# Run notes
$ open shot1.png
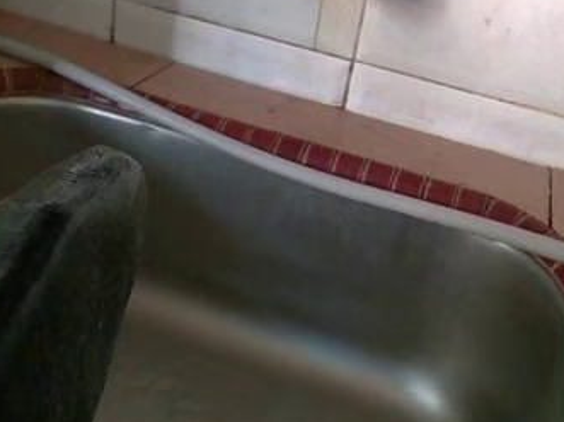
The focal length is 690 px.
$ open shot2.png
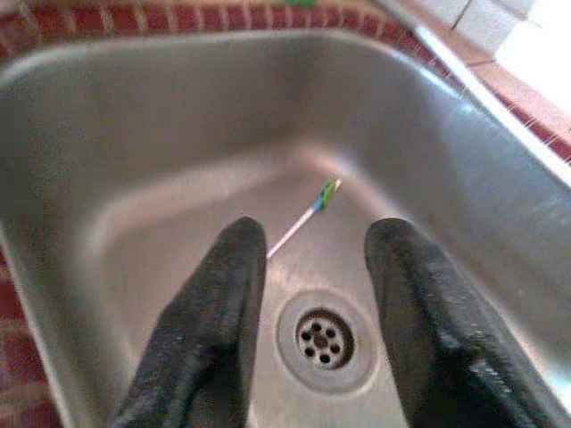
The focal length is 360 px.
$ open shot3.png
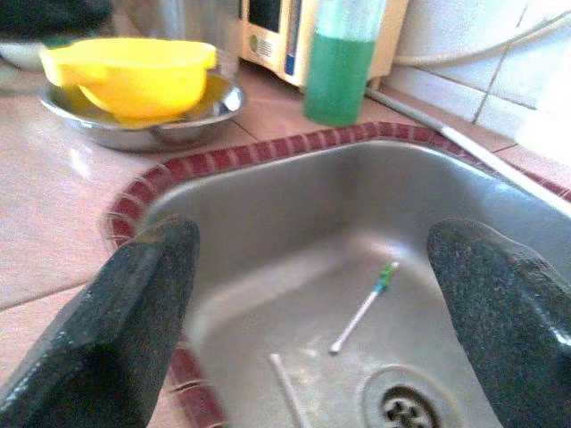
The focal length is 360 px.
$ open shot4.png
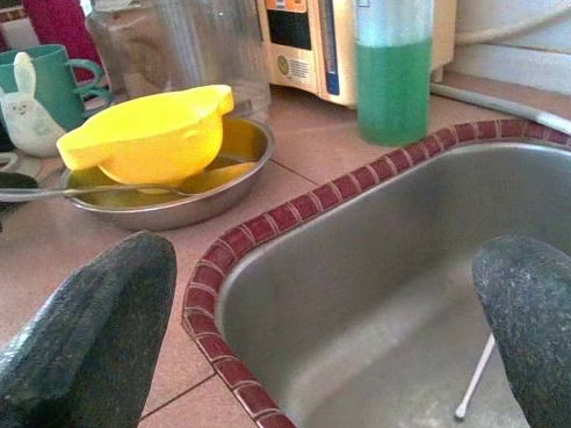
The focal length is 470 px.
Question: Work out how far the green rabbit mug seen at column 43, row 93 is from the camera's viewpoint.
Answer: 17.0 inches

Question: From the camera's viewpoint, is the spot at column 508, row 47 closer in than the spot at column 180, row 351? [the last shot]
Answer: No

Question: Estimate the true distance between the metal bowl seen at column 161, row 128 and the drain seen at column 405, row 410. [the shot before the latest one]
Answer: 11.8 inches

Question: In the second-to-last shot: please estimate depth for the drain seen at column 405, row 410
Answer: 11.9 inches

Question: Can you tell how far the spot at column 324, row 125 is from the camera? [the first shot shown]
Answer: 17.9 inches

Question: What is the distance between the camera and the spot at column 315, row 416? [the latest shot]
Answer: 13.9 inches

